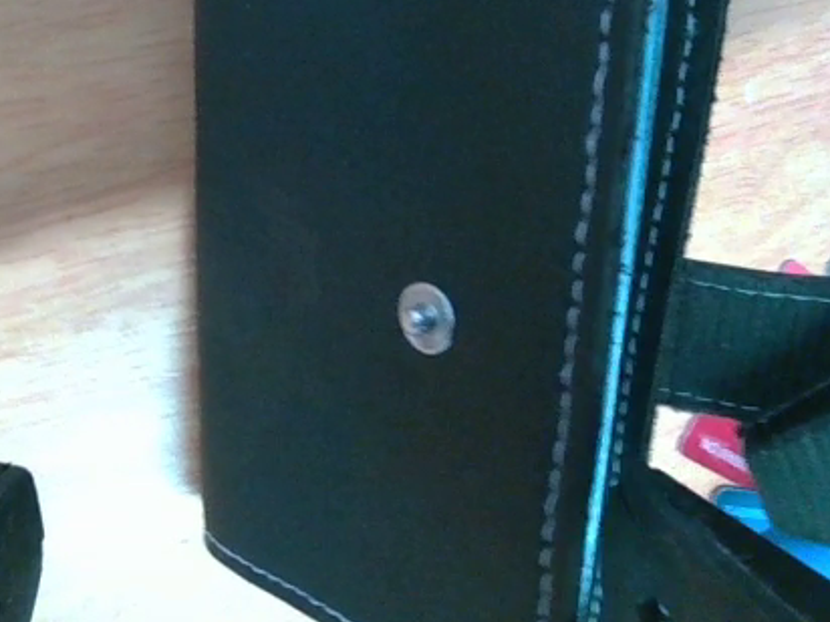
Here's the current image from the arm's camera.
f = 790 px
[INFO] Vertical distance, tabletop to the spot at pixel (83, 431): 0.0 cm.
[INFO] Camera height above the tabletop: 13.6 cm.
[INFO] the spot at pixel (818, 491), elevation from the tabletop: 7.4 cm.
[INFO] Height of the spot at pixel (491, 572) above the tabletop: 6.3 cm.
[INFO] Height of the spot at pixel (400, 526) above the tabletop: 5.0 cm.
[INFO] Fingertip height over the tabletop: 5.5 cm.
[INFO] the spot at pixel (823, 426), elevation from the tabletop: 7.5 cm.
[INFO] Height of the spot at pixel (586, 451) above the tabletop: 7.1 cm.
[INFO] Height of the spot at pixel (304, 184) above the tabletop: 3.4 cm.
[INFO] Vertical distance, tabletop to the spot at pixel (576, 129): 6.9 cm.
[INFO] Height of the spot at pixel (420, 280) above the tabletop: 5.2 cm.
